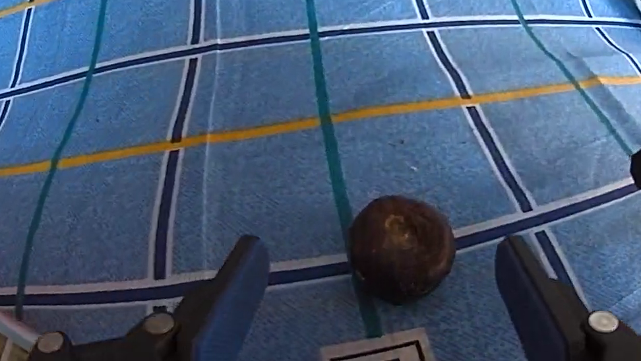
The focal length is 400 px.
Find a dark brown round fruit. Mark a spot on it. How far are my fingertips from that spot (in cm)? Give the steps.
Where the fingertips would meet: pixel (379, 243), depth ≈ 13.1 cm
Dark brown round fruit: pixel (400, 241), depth ≈ 13.2 cm
Forward = object depth - fingertip depth = 13.2 - 13.1 = 0.1 cm
Right of the fingertips ≈ 0.7 cm
Down from the fingertips ≈ 0.0 cm
Total distance = √(forward² + right² + down²) = √(0.1² + 0.7² + 0.0²) = 0.7 cm
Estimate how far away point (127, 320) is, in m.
0.119
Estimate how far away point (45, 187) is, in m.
0.157
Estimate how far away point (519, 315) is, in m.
0.091
